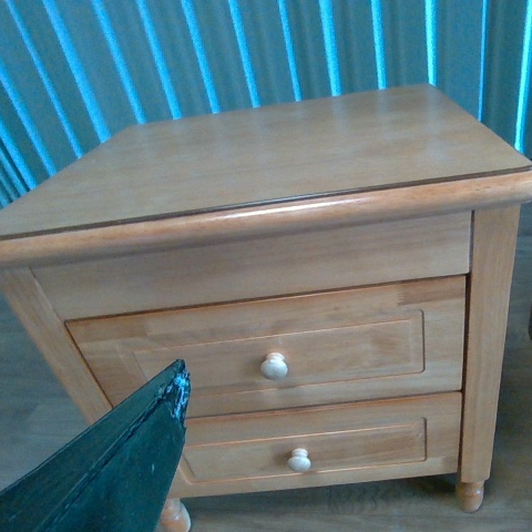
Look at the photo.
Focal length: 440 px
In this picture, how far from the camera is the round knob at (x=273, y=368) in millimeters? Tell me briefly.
Seen from the camera, the round knob at (x=273, y=368) lies at a depth of 414mm.
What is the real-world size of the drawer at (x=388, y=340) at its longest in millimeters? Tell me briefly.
Tip to tip, the drawer at (x=388, y=340) measures about 367mm.
